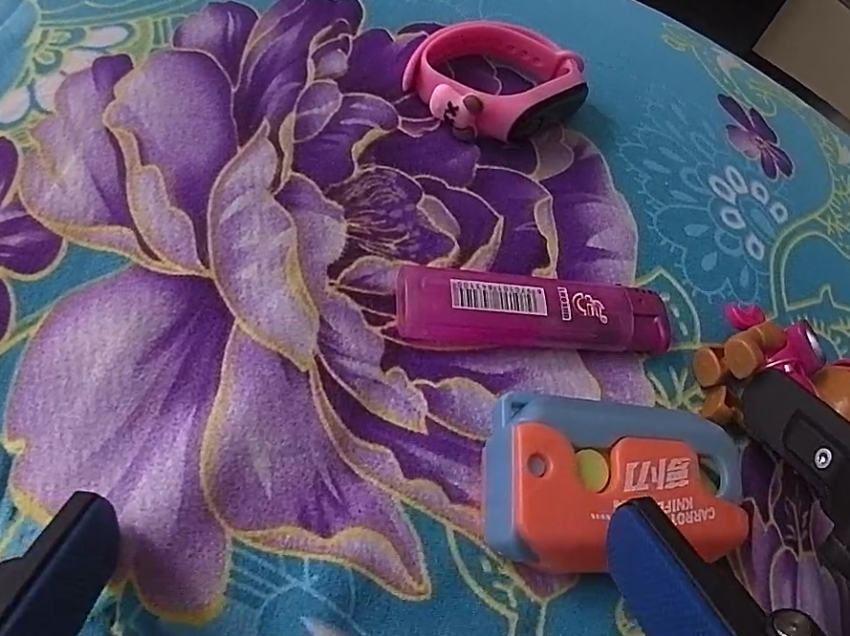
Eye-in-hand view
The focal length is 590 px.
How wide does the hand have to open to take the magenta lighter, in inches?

~0.7 in

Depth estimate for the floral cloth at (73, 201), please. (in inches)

~5.8 in

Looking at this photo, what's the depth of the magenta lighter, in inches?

~5.7 in

